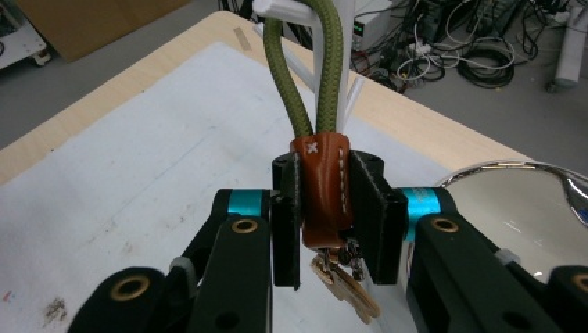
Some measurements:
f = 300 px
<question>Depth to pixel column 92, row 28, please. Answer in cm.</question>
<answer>about 144.2 cm</answer>
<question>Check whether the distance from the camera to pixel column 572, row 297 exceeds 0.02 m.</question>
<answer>yep</answer>
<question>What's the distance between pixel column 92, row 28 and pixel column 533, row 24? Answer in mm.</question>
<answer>about 2093 mm</answer>
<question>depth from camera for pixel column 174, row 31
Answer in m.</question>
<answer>about 1.545 m</answer>
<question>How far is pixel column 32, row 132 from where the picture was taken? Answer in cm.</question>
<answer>about 40.2 cm</answer>
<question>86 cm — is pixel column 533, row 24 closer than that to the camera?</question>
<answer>nope</answer>
